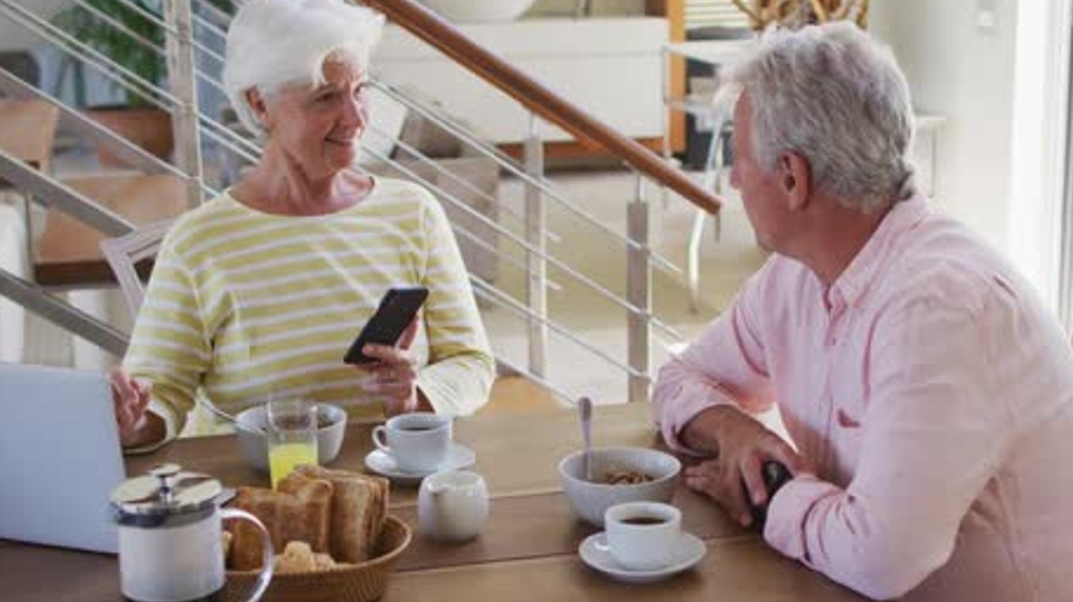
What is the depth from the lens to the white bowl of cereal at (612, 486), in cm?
170.4
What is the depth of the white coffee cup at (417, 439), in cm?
180.6
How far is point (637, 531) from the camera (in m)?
1.475
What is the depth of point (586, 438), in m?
1.771
